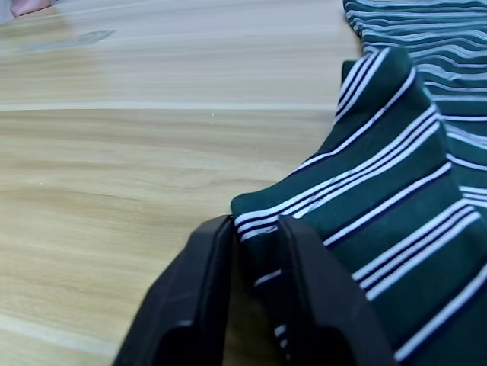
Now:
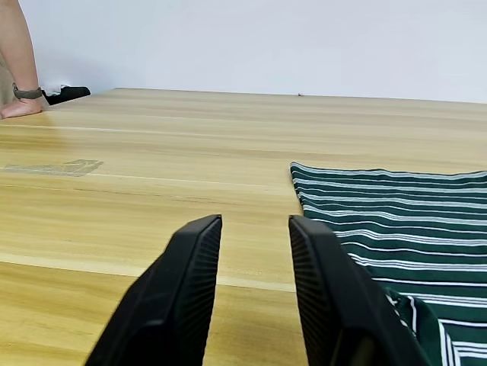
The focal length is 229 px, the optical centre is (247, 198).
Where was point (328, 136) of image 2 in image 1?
out of view
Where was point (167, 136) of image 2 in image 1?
[182, 0]
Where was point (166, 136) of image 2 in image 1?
[181, 1]
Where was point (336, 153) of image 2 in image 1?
out of view
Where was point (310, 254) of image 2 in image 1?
on the gripper
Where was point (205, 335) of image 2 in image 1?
on the gripper
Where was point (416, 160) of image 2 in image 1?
out of view
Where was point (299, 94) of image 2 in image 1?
out of view
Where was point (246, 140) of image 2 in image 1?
out of view
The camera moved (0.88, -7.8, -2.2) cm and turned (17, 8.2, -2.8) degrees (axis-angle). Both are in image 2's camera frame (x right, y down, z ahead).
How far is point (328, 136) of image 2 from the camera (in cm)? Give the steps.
Match in image 1: out of view, so can't triangulate
Estimated depth: about 45.5 cm
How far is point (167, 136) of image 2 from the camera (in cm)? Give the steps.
Match in image 1: (182, 0)
Lens distortion: small
With the camera's turn undone = (182, 0) rotated by (-17, -8.2, 2.8) degrees = (167, 88)
Shift in y = 88 - 136 = -48 px
Pixels from centre = 88 - 198 = -110 px
Depth = (focal length * move down - pixels from centre * move ahead) / shift = (229 * (-7.8) - (-110) * (-2.2)) / (-48) = (-1786.2 - 242) / (-48) = -2028.2 / (-48) = 42.3 cm
